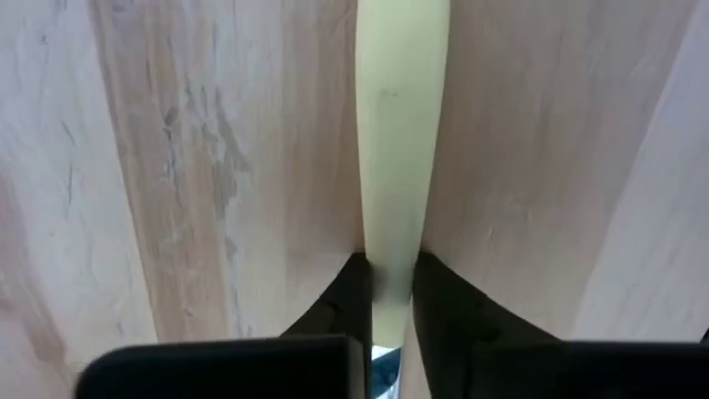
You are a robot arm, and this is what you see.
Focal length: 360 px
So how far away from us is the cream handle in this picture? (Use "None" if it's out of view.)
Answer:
~7.2 centimeters
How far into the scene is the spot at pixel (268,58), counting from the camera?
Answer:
~8.1 centimeters
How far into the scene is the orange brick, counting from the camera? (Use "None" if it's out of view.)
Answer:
None
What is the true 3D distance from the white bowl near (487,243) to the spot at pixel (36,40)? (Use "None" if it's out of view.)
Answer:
None
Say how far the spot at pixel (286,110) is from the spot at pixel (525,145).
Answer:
~5.7 centimeters
